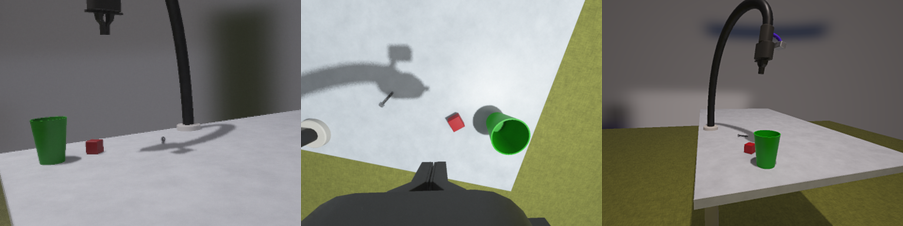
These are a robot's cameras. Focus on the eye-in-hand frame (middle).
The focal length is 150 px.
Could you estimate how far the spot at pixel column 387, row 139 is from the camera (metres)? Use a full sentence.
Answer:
The spot at pixel column 387, row 139 lies at roughly 0.461 m from the camera.
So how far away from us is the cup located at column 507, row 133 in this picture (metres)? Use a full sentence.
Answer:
Relative to the camera, the cup located at column 507, row 133 sits at a depth of 0.415 m.
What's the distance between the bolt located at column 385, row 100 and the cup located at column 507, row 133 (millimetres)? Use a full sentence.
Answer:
The straight-line distance between the bolt located at column 385, row 100 and the cup located at column 507, row 133 is 361 mm.
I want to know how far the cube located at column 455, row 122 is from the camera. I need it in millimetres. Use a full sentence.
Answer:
The range from the camera to the cube located at column 455, row 122 is 407 mm.
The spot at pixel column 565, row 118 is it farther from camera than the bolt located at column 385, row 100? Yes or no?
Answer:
Yes
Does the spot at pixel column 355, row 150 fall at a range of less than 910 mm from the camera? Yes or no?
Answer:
Yes
